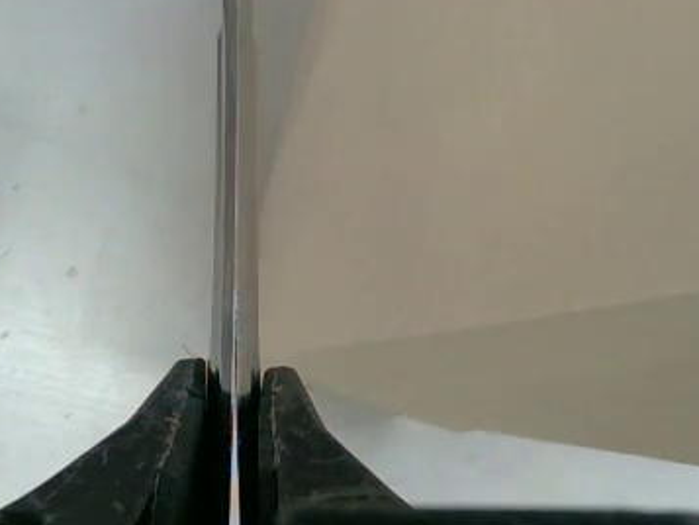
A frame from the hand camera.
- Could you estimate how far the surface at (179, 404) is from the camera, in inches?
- Approximately 4.6in.
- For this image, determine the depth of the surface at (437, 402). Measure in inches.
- Approximately 13.8in.
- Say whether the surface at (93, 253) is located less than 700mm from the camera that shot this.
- Yes.
